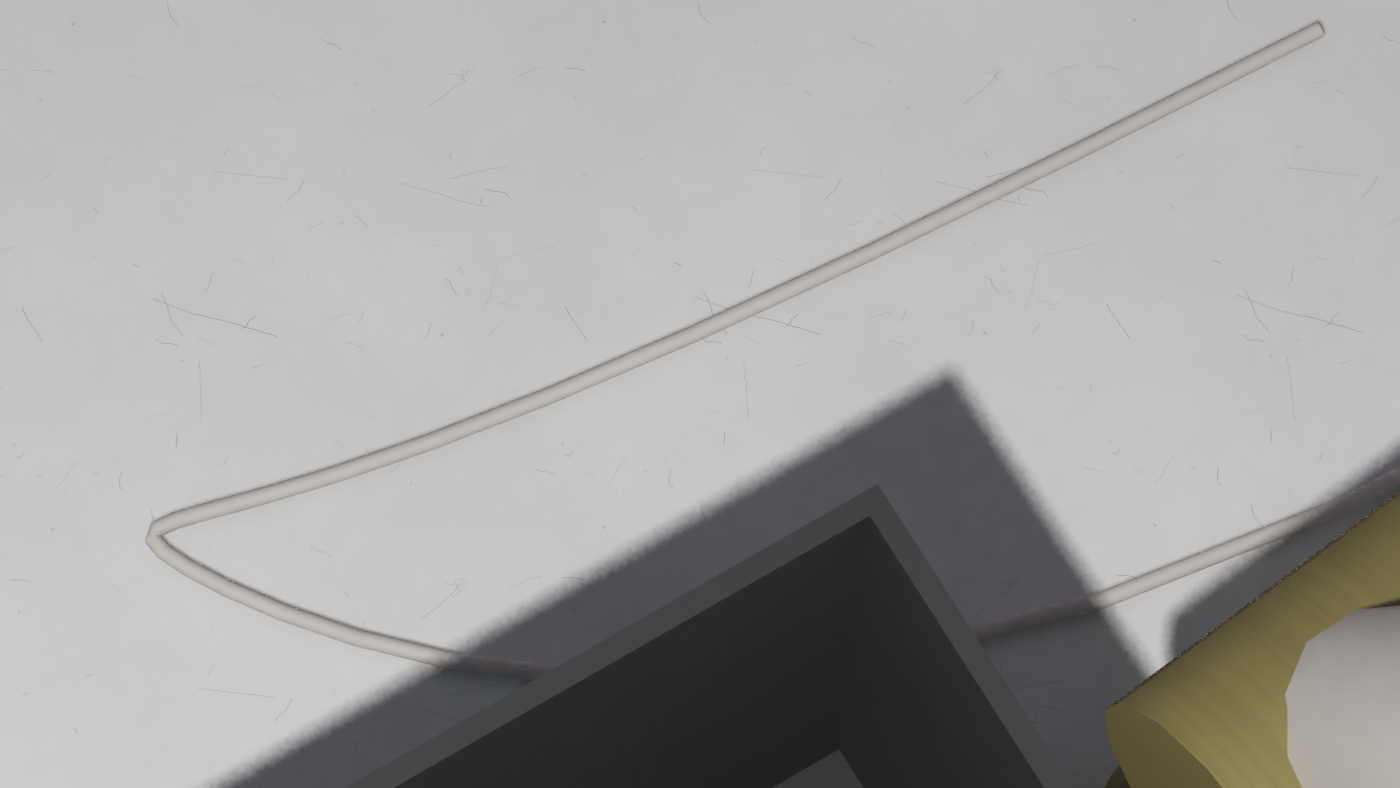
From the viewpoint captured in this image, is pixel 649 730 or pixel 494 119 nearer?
pixel 649 730

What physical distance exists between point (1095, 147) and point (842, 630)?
9.46 inches

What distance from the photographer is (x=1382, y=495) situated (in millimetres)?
1411

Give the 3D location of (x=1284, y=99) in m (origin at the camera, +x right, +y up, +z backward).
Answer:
(0.176, 0.089, -1.453)

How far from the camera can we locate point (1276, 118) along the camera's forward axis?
145.1 cm

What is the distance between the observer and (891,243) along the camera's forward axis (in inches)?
56.35

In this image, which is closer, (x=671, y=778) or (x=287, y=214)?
(x=671, y=778)

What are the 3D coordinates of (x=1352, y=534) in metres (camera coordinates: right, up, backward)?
(0.161, -0.035, -1.191)

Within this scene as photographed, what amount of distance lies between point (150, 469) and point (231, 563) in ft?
0.124

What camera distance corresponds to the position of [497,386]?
1420 millimetres

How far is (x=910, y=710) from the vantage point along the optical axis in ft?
4.120

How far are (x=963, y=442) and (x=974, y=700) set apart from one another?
24.7 cm

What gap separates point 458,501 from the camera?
1408mm

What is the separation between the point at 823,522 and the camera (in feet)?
3.858

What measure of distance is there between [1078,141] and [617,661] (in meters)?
0.340

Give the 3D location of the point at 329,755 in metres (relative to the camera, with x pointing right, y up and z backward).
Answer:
(-0.106, -0.104, -1.383)

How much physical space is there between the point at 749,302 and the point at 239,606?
17.5 centimetres

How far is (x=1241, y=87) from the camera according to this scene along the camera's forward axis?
4.770 feet

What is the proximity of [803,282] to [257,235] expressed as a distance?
163mm

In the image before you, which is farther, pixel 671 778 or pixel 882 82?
pixel 882 82

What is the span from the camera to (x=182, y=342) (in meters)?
1.424
